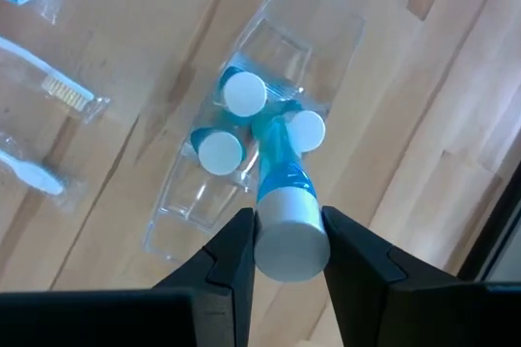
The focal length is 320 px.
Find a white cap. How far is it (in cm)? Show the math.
Position in the image: (290, 250)
Edges: (292, 187), (292, 280)
Apparent size = 280 - 187 = 93 px
Actual size: about 2.8 cm
Depth = focal length * actual size / apparent size = 320 * 2.8 / 93 = 9.6 cm
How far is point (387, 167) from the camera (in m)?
0.30
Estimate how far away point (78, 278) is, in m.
0.25
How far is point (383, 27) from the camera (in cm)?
27.1
